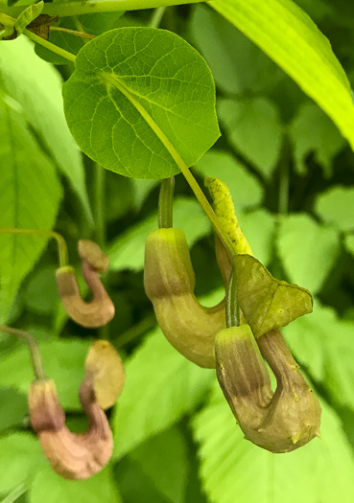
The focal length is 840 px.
Query: Compute the depth of the thin green stem at pixel (176, 159) in camera coordinates. Tell me briefly.
Result: The thin green stem at pixel (176, 159) sits about 19.2 centimeters away.
Query: Is the large green leaf at pixel (142, 102)'s width under 2 centimeters? (yes/no)
Result: no
Query: Need to know how long the thin green stem at pixel (176, 159) is before moving on. Tell me briefly.
Result: I'd say 4.9 centimeters.
Query: I'd like to know the width of the curved flower tube at pixel (179, 297). Tell me briefly.
Result: Maybe 1.6 centimeters.
